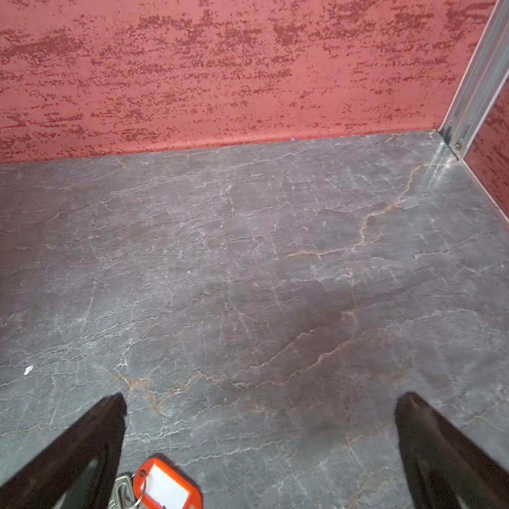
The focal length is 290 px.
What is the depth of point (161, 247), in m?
0.306
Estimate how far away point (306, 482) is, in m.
0.184
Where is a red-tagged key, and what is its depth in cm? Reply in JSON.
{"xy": [171, 492], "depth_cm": 18.3}
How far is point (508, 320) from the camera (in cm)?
23.6
